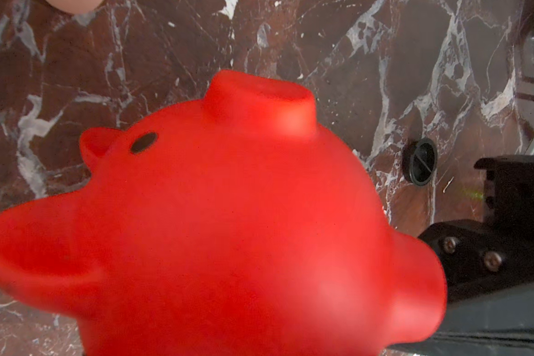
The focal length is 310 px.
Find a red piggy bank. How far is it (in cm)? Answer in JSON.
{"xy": [227, 265], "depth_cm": 6.6}
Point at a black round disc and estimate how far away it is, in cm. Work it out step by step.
Pixel: (419, 153)
Opposite edges: (418, 185), (421, 139)
Apparent size = sqrt((421 - 418)**2 + (185 - 139)**2) = 46 px
Real size ~ 3.4 cm
Depth = focal length * real size / apparent size = 310 * 3.4 / 46 = 22.9 cm
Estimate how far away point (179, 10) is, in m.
0.14
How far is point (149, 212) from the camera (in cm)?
6.9
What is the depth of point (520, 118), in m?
0.32
